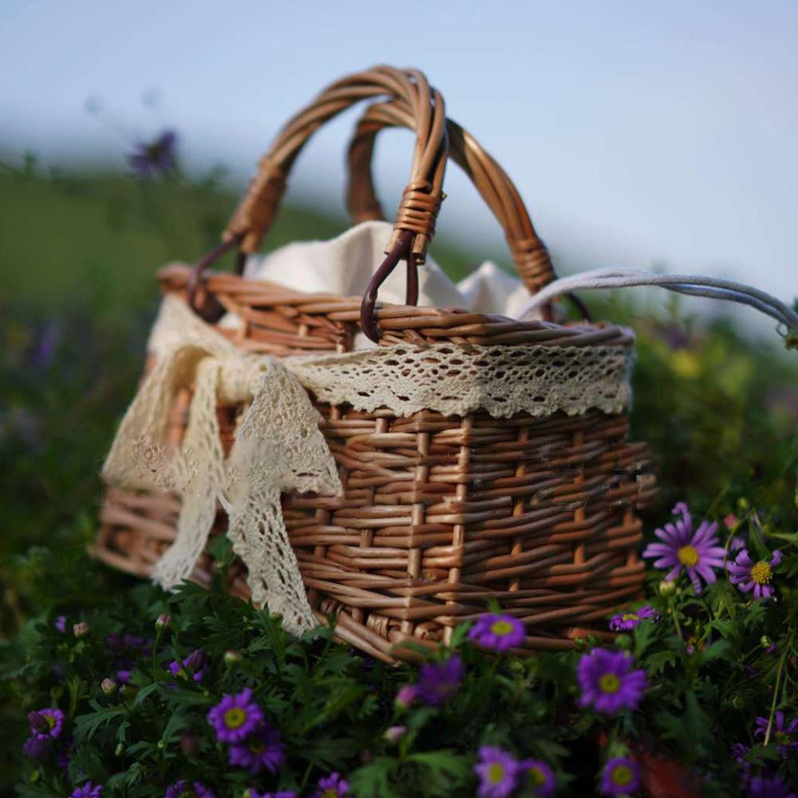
- the lace ribbon bow at x=202, y=461 tip-to-tip length (cm): 15.0
- distance from the curved willow handle at x=473, y=167 to the lace ribbon bow at x=202, y=461 (cm): 17.1
- the basket handle at x=323, y=111 width estimate (cm): 11.1
- camera-to-basket rim at x=400, y=312 distance (cm): 47.4
- depth to the curved willow handle at x=473, y=167 (cm): 52.7
- the lace ribbon bow at x=202, y=461 width (cm): 9.2
- the woven willow basket at x=427, y=462 physical width (cm): 22.9
